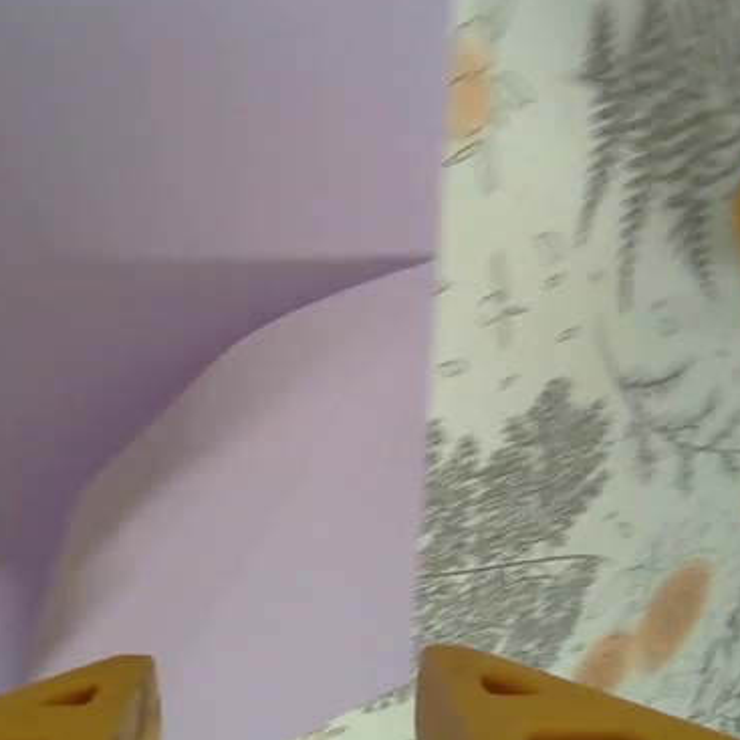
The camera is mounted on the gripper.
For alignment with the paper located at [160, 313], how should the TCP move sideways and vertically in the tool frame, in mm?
I'd say 19 millimetres to the left and 31 millimetres up.
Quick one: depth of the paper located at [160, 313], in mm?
Around 121 millimetres.
